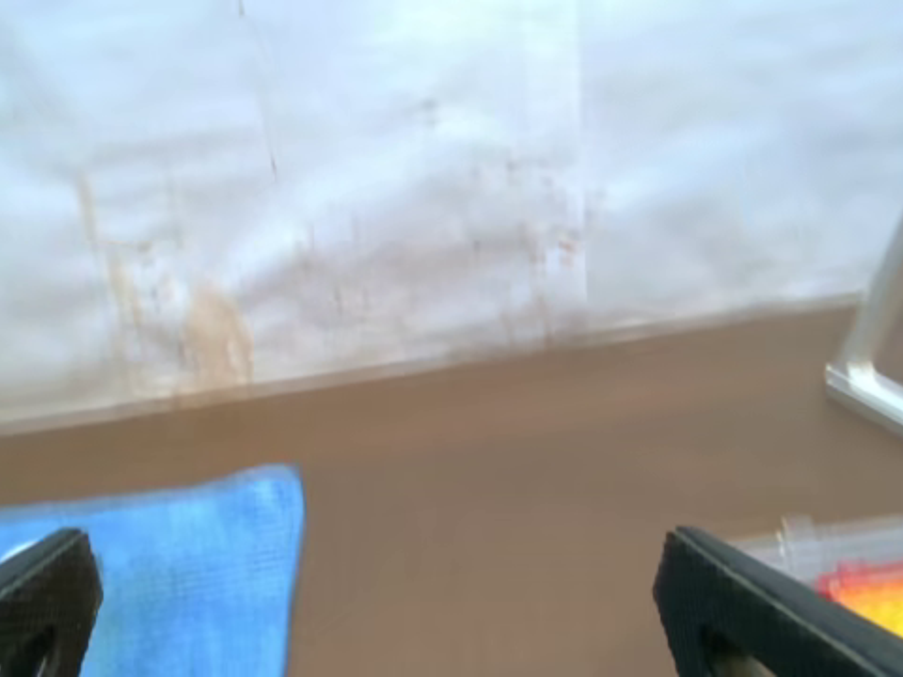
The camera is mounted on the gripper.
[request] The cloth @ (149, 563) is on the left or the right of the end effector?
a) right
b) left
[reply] b
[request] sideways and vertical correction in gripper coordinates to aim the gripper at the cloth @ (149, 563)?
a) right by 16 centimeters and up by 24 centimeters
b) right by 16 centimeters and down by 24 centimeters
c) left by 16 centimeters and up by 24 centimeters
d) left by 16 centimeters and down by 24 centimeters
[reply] d
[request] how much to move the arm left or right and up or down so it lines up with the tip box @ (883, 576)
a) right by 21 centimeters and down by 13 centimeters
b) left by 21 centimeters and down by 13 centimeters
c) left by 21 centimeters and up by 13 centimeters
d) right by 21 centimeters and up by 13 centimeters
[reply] a
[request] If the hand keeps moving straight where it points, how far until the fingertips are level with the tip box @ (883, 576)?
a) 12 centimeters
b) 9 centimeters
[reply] a
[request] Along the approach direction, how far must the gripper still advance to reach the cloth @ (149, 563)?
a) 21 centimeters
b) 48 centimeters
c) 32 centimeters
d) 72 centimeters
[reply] a
